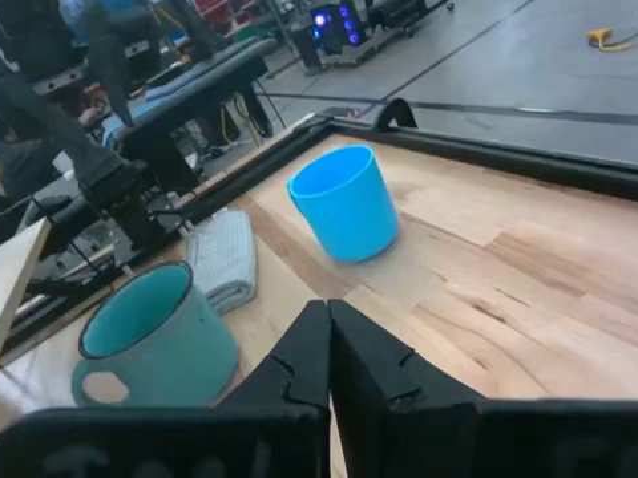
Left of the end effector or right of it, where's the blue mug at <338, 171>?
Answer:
The answer is right.
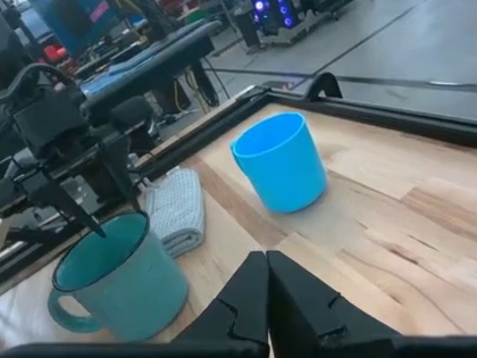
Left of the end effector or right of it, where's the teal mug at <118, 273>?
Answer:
The answer is left.
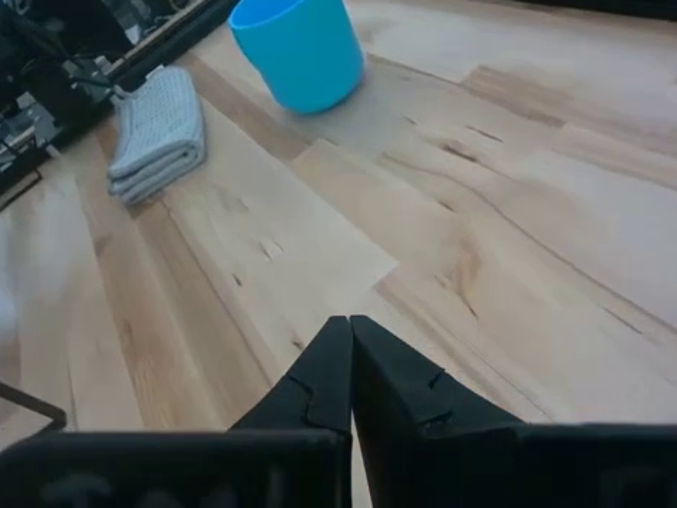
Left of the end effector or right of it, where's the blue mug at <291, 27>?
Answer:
The answer is left.
